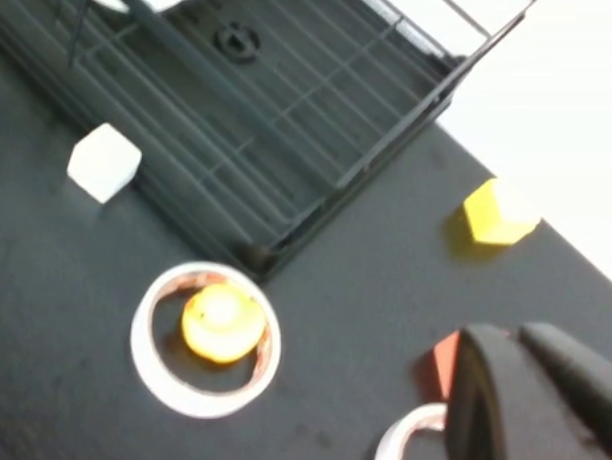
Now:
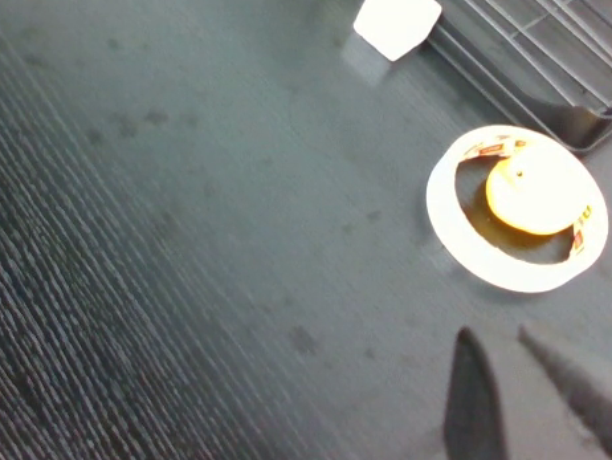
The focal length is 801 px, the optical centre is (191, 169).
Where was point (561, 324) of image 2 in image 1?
[245, 440]
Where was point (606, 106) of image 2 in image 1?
[277, 239]
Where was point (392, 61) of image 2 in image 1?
[102, 203]
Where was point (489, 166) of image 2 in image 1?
[186, 298]
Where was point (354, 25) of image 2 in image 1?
[67, 172]
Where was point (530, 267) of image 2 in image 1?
[218, 393]
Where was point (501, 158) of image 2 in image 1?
[196, 290]
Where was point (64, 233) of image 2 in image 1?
out of view
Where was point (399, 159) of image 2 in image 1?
[108, 301]
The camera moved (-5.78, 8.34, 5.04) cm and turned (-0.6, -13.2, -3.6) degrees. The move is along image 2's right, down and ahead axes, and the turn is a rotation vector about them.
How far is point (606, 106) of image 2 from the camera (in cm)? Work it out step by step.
Same point in image 1: (277, 239)
Lens distortion: small
With the camera's turn undone = (277, 239) rotated by (0.6, 13.2, 3.6) degrees = (467, 246)
Shift in y = 246 - 106 = 140 px
Pixels from centre = 246 - 169 = 77 px
Depth = (focal length × move down - pixels from centre × move ahead) / shift = (801 × 8.34 - 77 × 5.04) / 140 = (6680.34 - 388.08) / 140 = 6292.26 / 140 = 44.9 cm
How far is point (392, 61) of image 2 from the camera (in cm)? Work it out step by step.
Same point in image 1: (102, 203)
Lens distortion: small
With the camera's turn undone = (102, 203) rotated by (0.6, 13.2, 3.6) degrees = (286, 195)
Shift in y = 195 - 61 = 134 px
Pixels from centre = 195 - 169 = 26 px
Depth = (focal length × move down - pixels from centre × move ahead) / shift = (801 × 8.34 - 26 × 5.04) / 134 = (6680.34 - 131.04) / 134 = 6549.3 / 134 = 48.9 cm
